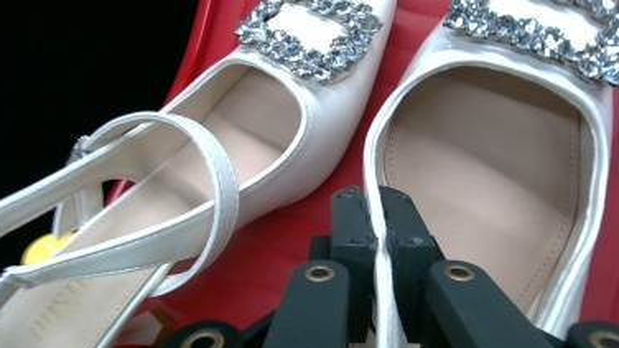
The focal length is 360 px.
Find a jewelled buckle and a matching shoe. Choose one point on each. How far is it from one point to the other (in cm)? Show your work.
Jewelled buckle: pixel (318, 66), depth ≈ 13.5 cm
Matching shoe: pixel (488, 142), depth ≈ 14.3 cm
Gap across the image ≈ 7.3 cm
Depth gap = 14.3 - 13.5 = 0.8 cm
Distance = √(gap across the image² + depth gap²) = √(7.3² + 0.8²) = 7.3 cm
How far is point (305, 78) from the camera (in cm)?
13.5
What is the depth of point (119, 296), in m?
0.136
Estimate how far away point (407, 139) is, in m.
0.158
